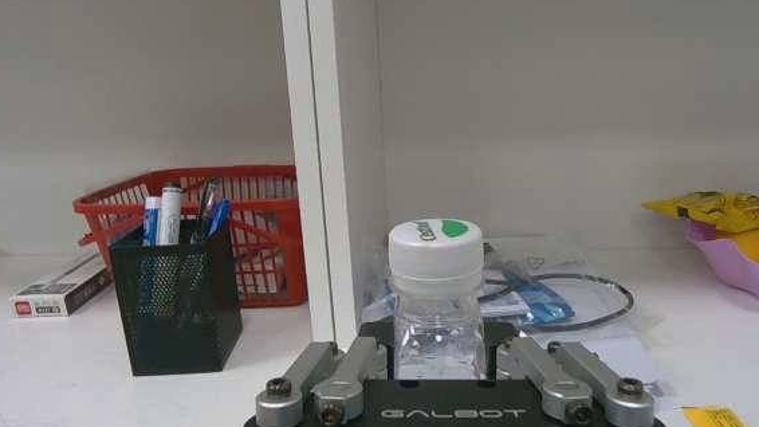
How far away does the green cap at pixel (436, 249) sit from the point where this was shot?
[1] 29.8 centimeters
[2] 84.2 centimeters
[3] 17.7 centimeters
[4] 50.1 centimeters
[3]

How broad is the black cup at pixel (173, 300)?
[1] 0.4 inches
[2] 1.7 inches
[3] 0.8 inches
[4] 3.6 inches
[4]

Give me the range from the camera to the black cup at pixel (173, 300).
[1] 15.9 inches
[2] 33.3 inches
[1]

